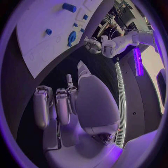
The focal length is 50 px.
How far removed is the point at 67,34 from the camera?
0.573ft

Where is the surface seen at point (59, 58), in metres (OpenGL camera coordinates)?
(-0.156, 0.139, -0.272)

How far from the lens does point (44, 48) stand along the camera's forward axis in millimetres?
113

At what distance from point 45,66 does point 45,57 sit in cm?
4.1

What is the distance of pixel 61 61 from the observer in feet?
1.05

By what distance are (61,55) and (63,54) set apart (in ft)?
0.11

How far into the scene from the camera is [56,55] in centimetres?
21.1

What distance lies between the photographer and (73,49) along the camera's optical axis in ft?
1.27

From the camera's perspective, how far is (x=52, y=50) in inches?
6.15

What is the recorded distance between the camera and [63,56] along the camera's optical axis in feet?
1.03

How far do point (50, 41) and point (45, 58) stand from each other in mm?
58

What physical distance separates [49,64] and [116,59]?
3233 mm

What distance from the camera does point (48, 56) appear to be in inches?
6.16

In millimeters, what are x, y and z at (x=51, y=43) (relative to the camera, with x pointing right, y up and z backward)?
(-117, 122, -129)
